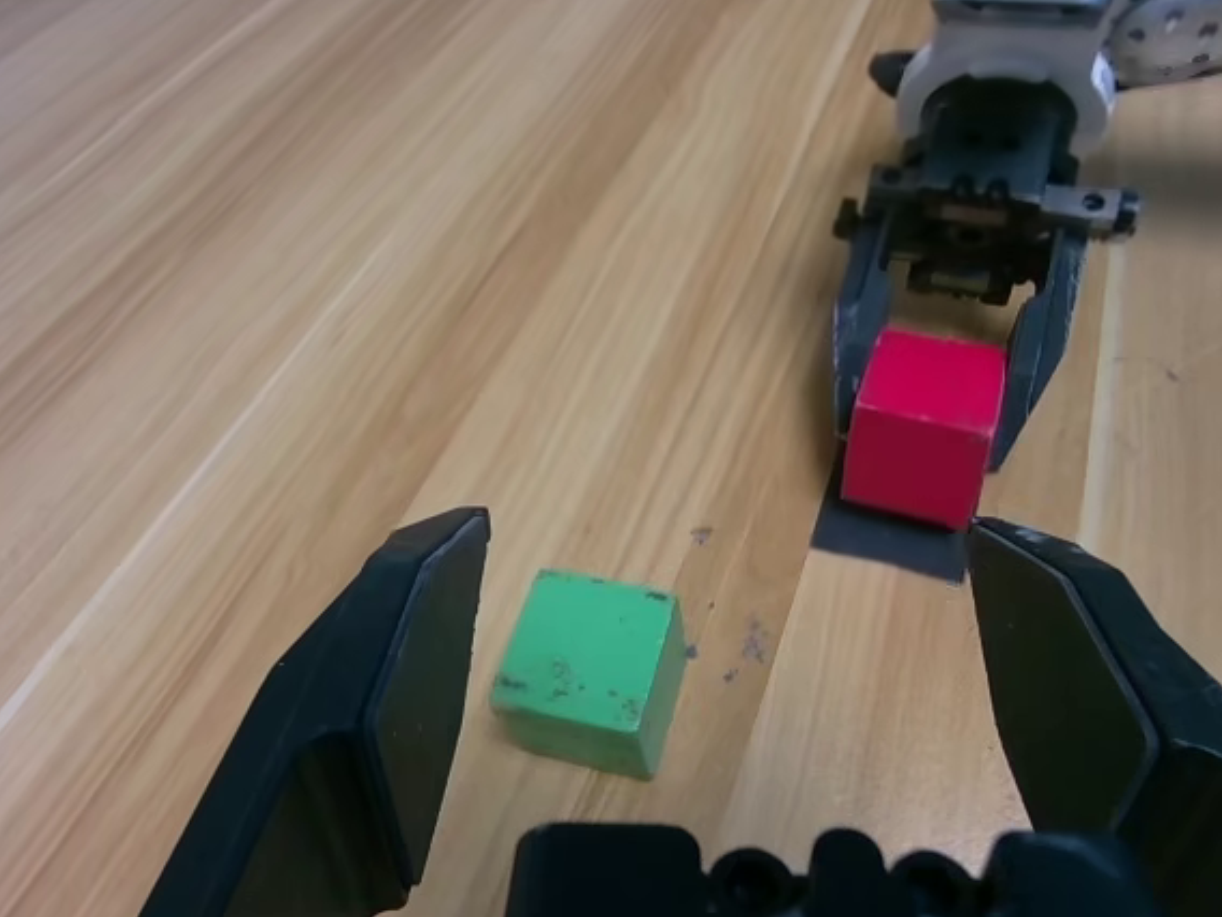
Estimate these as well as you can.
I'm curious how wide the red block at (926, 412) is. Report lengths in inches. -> 1.5
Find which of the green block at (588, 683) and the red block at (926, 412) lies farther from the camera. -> red block
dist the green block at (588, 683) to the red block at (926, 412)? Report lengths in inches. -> 4.8
